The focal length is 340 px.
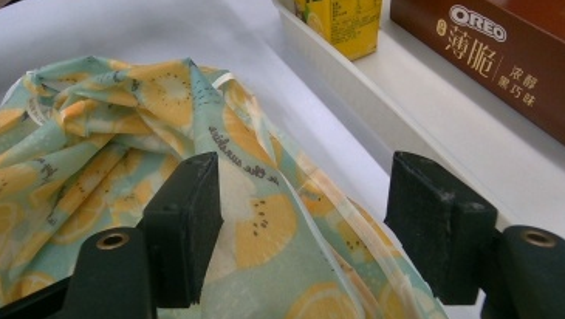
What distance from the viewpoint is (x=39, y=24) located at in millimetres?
372

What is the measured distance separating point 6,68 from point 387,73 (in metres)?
0.360

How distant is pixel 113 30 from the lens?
34.0 cm

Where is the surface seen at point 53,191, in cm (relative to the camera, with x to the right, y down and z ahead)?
(-14.3, 2.0, 20.9)

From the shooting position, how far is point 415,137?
0.173 metres

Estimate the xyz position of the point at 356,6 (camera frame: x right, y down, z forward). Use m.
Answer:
(0.047, -0.097, 0.215)

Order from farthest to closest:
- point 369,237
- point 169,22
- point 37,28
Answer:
point 37,28
point 169,22
point 369,237

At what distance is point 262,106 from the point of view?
24.8cm

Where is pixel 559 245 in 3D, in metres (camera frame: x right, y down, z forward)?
(0.052, 0.016, 0.062)

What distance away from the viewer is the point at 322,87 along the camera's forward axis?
0.817 ft

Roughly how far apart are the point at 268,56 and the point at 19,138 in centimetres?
17.9

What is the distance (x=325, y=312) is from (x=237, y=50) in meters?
0.243

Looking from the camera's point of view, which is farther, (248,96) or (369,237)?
(248,96)

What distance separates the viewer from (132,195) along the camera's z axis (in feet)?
0.718

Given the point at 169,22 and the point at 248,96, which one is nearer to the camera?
the point at 248,96

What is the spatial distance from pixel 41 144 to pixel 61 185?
43 millimetres

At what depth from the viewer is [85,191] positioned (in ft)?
0.698

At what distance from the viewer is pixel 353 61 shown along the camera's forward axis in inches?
10.06

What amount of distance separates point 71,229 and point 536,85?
28.8 centimetres

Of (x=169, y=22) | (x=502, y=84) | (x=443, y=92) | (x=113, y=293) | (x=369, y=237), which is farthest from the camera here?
(x=169, y=22)

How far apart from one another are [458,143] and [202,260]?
181 millimetres

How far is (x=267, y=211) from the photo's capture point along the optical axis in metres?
0.113

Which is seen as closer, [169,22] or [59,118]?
[59,118]
